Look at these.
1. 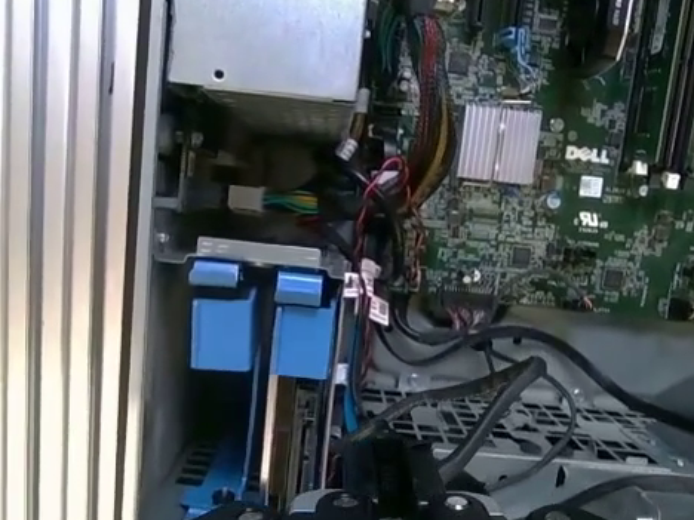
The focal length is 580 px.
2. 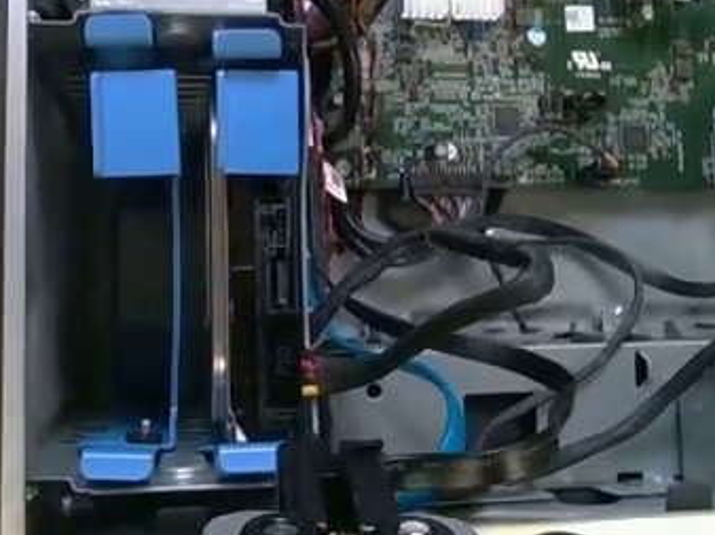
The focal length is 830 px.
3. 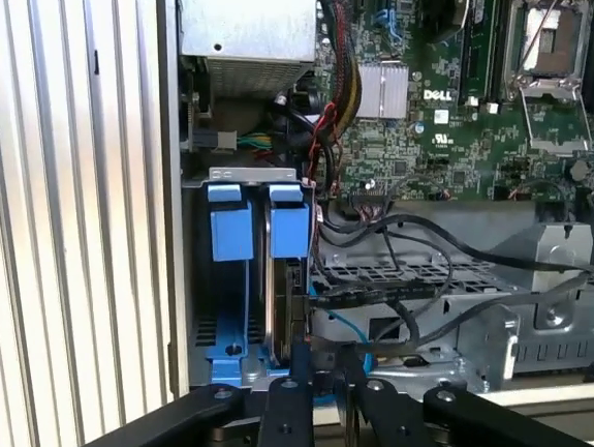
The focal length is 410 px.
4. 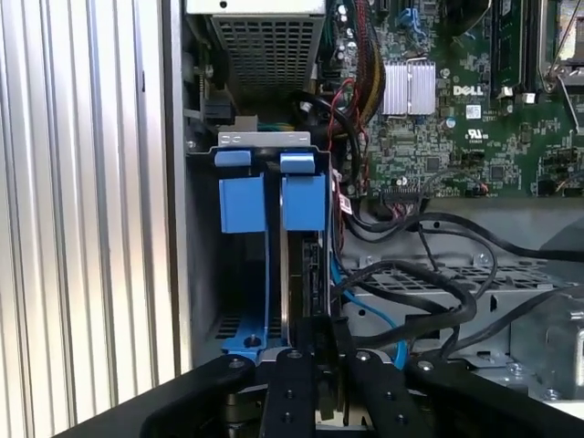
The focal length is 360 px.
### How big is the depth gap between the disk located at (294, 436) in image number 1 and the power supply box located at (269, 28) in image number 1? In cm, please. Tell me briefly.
2.9 centimeters more distance.

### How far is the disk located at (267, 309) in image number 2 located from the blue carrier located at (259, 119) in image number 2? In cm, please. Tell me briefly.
About 4.7 centimeters, straight-line.

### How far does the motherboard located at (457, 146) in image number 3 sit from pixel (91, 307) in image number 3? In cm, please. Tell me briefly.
Just about 36.2 centimeters.

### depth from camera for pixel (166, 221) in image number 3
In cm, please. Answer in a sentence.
I'd estimate 19.3 centimeters.

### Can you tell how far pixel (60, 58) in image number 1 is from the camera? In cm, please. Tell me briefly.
About 35.5 centimeters.

